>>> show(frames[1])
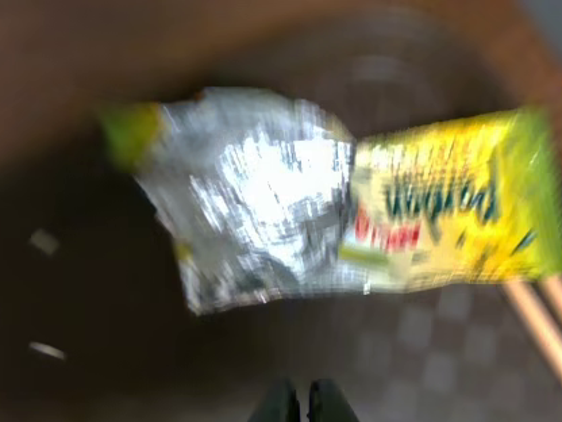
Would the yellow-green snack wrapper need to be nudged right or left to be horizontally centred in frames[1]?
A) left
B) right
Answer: A)
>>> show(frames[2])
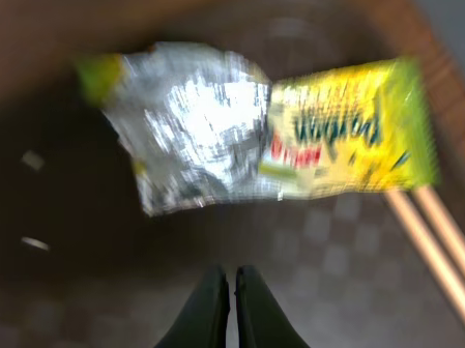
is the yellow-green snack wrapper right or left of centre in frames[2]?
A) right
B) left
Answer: A)
